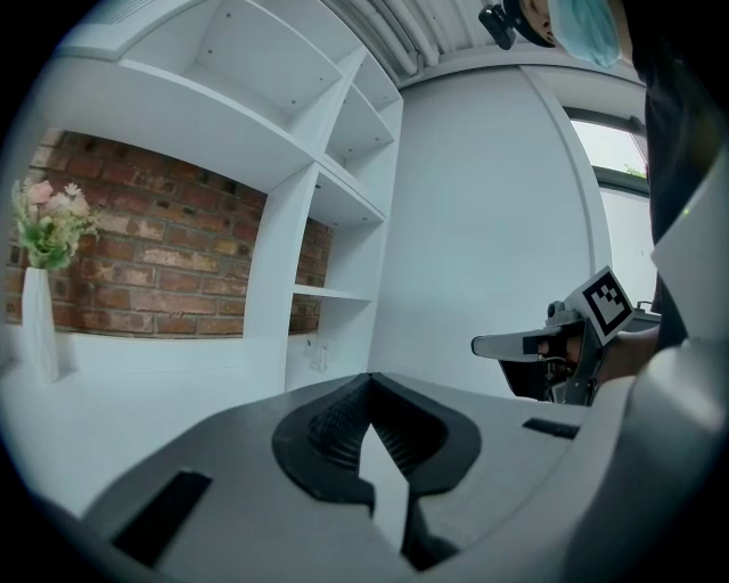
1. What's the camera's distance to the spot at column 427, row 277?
75.7 centimetres.
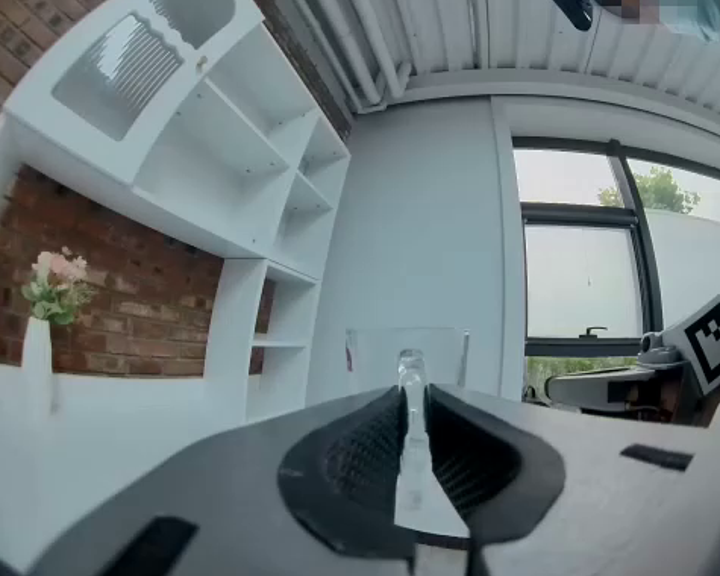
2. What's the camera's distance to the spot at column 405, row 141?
135.2 centimetres.
